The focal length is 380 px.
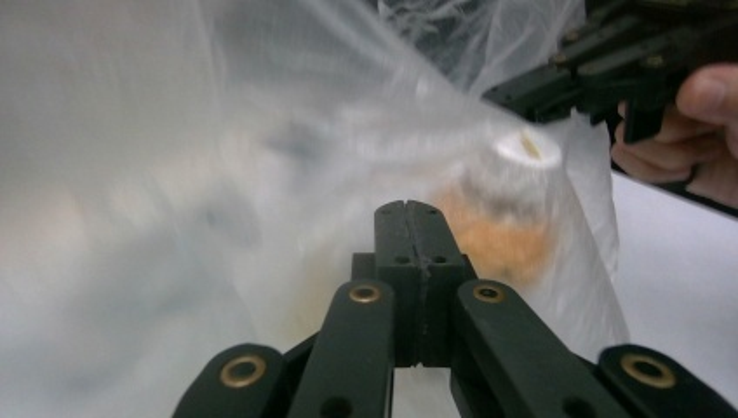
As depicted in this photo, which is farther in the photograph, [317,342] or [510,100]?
[510,100]

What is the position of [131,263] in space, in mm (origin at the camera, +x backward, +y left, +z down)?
(-269, 170, 39)

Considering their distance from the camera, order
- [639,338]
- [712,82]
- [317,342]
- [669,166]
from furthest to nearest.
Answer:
[639,338] → [669,166] → [712,82] → [317,342]

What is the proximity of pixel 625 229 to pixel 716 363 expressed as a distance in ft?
0.463

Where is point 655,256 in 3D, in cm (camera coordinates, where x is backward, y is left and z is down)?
(-35.6, -27.2, 4.5)

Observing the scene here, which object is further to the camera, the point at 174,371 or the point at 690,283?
the point at 690,283

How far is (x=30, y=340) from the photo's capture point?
0.219 metres

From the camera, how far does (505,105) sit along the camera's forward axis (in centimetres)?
17.8

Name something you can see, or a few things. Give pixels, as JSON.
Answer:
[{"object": "cap", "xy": [521, 157]}]

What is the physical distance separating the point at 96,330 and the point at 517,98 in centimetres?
27.4

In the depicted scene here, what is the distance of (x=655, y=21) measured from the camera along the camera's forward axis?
170 mm

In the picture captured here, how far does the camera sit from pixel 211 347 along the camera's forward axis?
0.235 metres

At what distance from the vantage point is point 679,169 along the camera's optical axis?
0.201m

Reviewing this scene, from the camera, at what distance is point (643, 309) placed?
1.006ft

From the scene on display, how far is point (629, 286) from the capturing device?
32.3 cm

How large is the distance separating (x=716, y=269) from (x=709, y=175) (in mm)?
218

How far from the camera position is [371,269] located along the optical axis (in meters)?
0.090

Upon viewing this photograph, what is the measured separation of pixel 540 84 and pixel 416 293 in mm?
142
